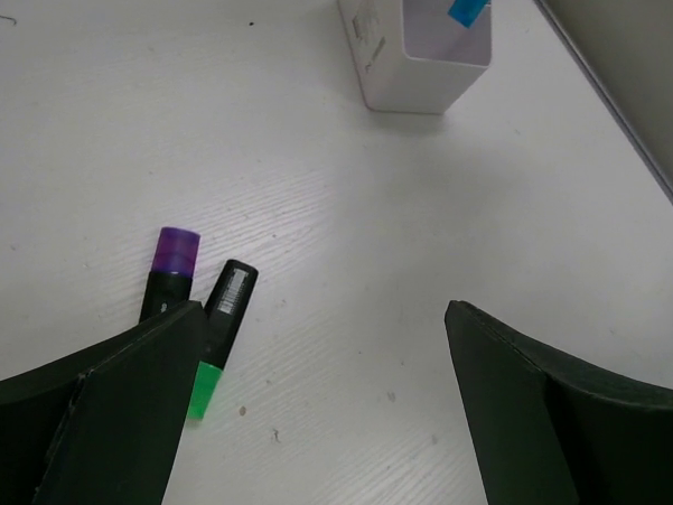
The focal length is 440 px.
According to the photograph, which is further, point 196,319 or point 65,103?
point 65,103

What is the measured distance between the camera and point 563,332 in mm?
404

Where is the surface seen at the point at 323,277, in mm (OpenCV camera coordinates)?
(-10, 19, 335)

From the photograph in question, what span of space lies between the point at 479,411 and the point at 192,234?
0.23 meters

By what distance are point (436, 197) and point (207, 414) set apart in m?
0.26

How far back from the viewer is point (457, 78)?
1.272ft

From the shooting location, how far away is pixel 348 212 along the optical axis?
1.191ft

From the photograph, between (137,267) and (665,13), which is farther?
(665,13)

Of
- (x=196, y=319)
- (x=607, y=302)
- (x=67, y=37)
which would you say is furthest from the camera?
(x=607, y=302)

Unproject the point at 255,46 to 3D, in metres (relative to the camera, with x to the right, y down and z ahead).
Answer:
(-0.071, -0.182, 0.389)

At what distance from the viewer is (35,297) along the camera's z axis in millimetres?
262

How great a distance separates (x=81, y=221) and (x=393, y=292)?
0.23m

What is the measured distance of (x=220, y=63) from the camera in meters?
0.37

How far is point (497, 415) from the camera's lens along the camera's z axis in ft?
0.33

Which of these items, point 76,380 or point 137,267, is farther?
point 137,267

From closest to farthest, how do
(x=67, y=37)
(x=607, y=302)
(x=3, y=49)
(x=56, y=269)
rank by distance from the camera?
(x=56, y=269) → (x=3, y=49) → (x=67, y=37) → (x=607, y=302)

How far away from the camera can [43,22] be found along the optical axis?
325mm

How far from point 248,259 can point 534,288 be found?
0.881ft

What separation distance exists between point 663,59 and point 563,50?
12.3 cm

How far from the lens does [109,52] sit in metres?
0.34

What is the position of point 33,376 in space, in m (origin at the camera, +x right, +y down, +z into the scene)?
(-0.059, 0.024, 0.084)

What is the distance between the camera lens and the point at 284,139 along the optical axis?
0.36 metres

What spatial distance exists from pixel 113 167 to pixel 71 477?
0.27 meters
